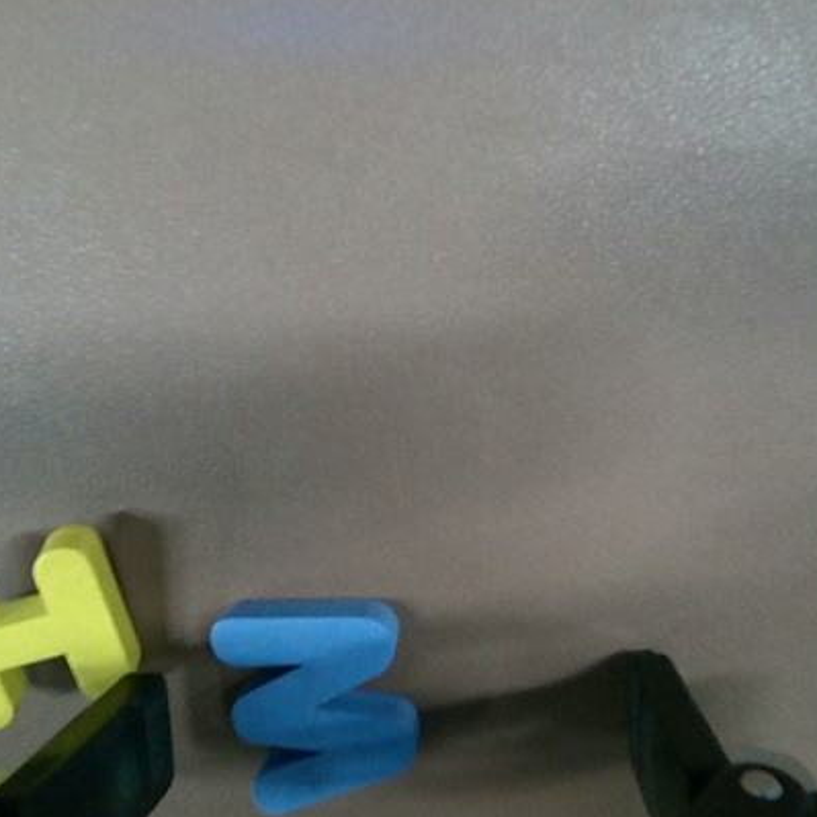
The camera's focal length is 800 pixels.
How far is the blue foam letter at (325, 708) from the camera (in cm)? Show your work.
Physical span ≈ 3.8 cm
Endpoints: (294, 600), (349, 791)
Span in the image = sqrt((349 - 294)^2 + (791 - 600)^2) = 199 px
Distance from the camera = focal length * physical span / span in the image = 800 * 3.8 / 199 = 15.3 cm
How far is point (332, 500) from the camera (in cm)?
14.3
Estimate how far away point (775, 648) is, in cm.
14.6
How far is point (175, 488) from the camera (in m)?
0.144
